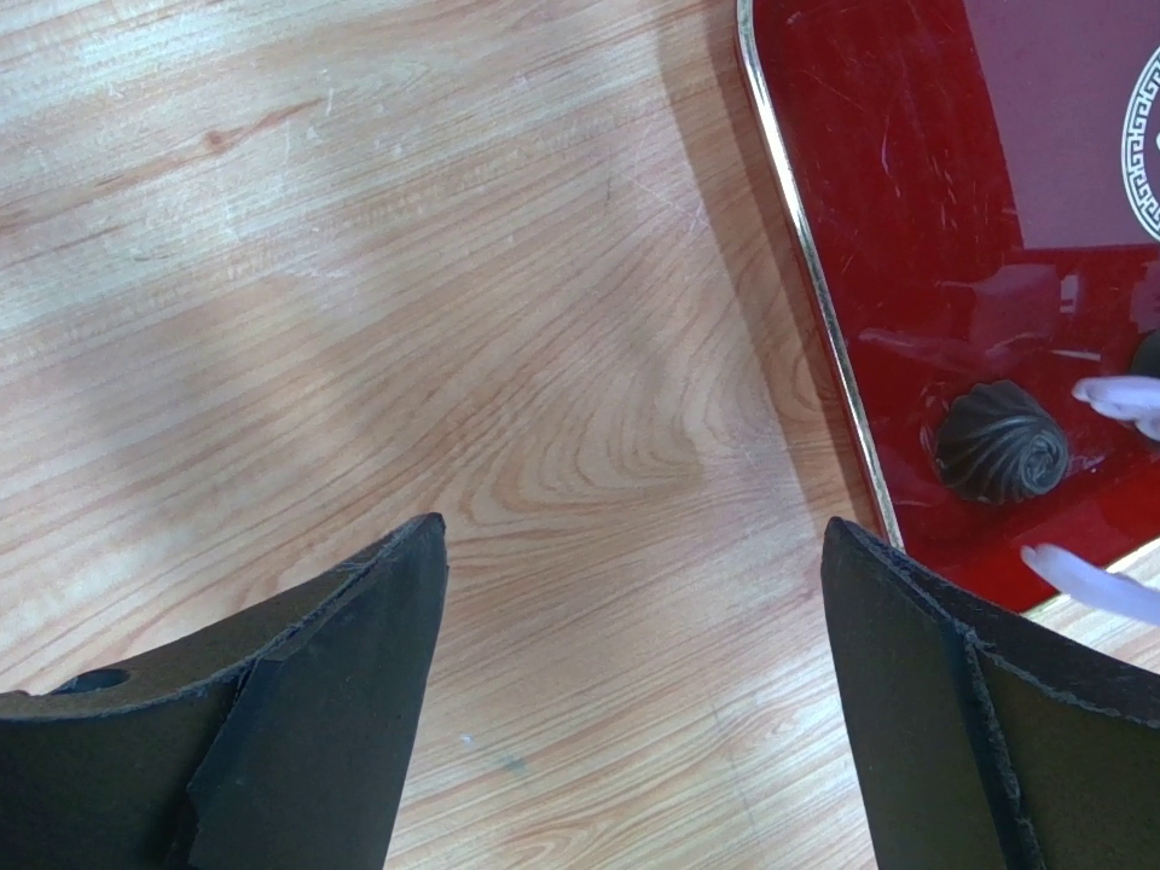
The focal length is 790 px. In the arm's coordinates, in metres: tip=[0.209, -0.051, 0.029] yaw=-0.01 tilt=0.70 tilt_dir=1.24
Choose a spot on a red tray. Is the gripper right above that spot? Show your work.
Red tray: pixel (1009, 243)
Going straight down, the gripper lands at: (604, 506)
Error right in the picture ~ 0.095 m
Error up in the picture ~ 0.057 m
Picture right, in the arm's axes = (cos(yaw), sin(yaw)) = (cos(-0.01), sin(-0.01)) = (1.000, -0.010)
Picture up, in the arm's axes = (-sin(yaw), cos(yaw)) = (0.010, 1.000)
Move = error right * picture right + error up * picture up = 0.095 * (1.000, -0.010) + 0.057 * (0.010, 1.000) = (0.096, 0.056) m
Target = tip + move = (0.209, -0.051) + (0.096, 0.056) = (0.305, 0.005) m
Length of the move = sqrt(0.096**2 + 0.056**2) = 0.111 m
Lined up (within 0.02 m)? 0.111 >= 0.02, so no
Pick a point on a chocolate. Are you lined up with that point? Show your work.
Chocolate: pixel (1004, 454)
Going straight down, the gripper lands at: (604, 506)
Error right in the picture ~ 0.090 m
Error up in the picture ~ 0.010 m
Picture right, in the arm's axes = (cos(yaw), sin(yaw)) = (cos(-0.01), sin(-0.01)) = (1.000, -0.010)
Picture up, in the arm's axes = (-sin(yaw), cos(yaw)) = (0.010, 1.000)
Move = error right * picture right + error up * picture up = 0.090 * (1.000, -0.010) + 0.010 * (0.010, 1.000) = (0.090, 0.009) m
Target = tip + move = (0.209, -0.051) + (0.090, 0.009) = (0.299, -0.042) m
Length of the move = sqrt(0.090**2 + 0.009**2) = 0.090 m
Lined up (within 0.02 m)? 0.090 >= 0.02, so no
